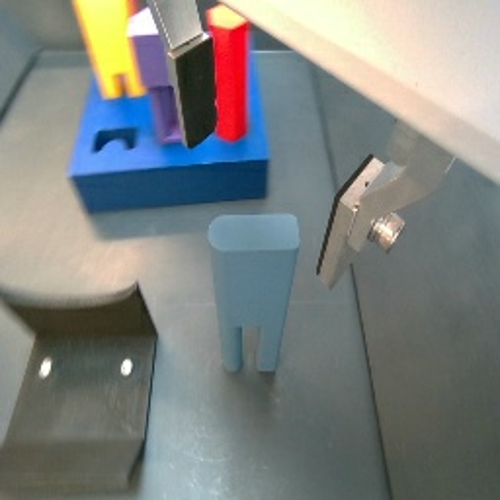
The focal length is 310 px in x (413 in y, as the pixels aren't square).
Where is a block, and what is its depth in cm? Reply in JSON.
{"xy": [254, 258], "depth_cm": 17.5}
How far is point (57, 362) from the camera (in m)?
0.288
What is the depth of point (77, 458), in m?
0.239
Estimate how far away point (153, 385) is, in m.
0.287
